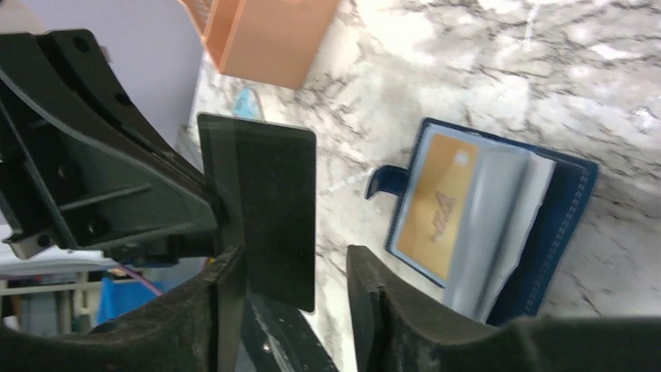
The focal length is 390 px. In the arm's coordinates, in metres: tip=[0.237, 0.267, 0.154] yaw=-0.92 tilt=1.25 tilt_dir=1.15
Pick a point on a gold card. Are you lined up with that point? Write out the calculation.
Gold card: pixel (431, 223)
Spot straight below the gripper: (316, 251)
Gap right in the image ≈ -0.035 m (as if seen from straight overhead; perspective puts the point's pixel right of the landing spot)
Gap up in the image ≈ 0.017 m
Image right, in the arm's axes = (cos(yaw), sin(yaw)) = (cos(-0.92), sin(-0.92)) = (0.606, -0.796)
Image up, in the arm's axes = (-sin(yaw), cos(yaw)) = (0.796, 0.606)
Move = gap right · image right + gap up · image up = -0.035 · (0.606, -0.796) + 0.017 · (0.796, 0.606) = (-0.008, 0.038) m
New position = tip + move = (0.237, 0.267) + (-0.008, 0.038) = (0.229, 0.305) m
Length of the move = √((-0.008)² + 0.038²) = 0.039 m
Lined up (within 0.02 m)? 0.039 ≥ 0.02, so no
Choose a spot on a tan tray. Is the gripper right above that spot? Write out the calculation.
Tan tray: pixel (262, 26)
Spot straight below the gripper: (316, 251)
Gap right in the image ≈ -0.158 m
Gap up in the image ≈ 0.195 m
Image right, in the arm's axes = (cos(yaw), sin(yaw)) = (cos(-0.92), sin(-0.92)) = (0.606, -0.796)
Image up, in the arm's axes = (-sin(yaw), cos(yaw)) = (0.796, 0.606)
Move = gap right · image right + gap up · image up = -0.158 · (0.606, -0.796) + 0.195 · (0.796, 0.606) = (0.059, 0.244) m
New position = tip + move = (0.237, 0.267) + (0.059, 0.244) = (0.296, 0.511) m
Length of the move = √(0.059² + 0.244²) = 0.251 m
Lined up (within 0.02 m)? 0.251 ≥ 0.02, so no
